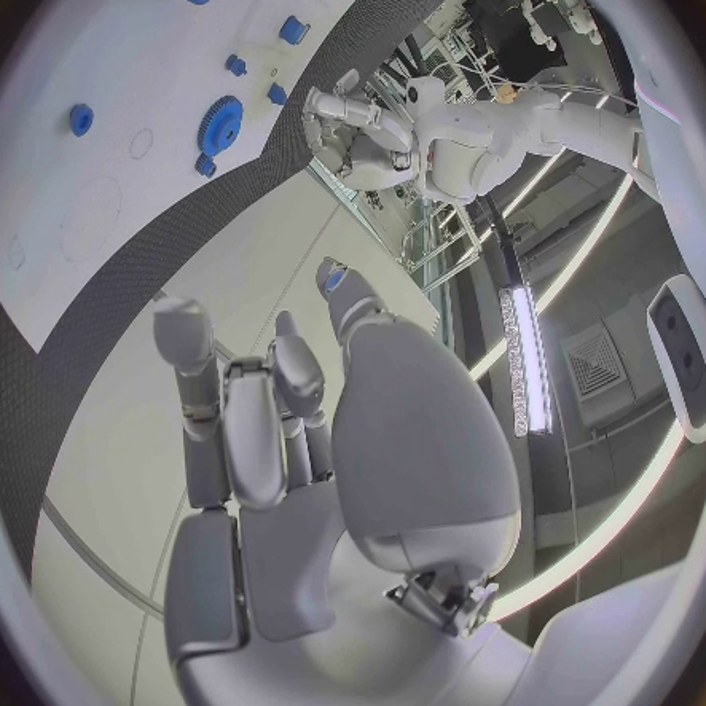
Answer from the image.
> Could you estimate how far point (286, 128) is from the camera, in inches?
It's roughly 11.8 in from the lens.
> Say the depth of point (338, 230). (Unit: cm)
Approximately 123.0 cm.
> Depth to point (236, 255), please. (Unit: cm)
97.1 cm from the camera.
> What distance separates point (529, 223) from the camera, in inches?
Close to 97.2 in.
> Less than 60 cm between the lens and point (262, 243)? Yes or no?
No.
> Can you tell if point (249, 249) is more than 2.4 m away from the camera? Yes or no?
No.
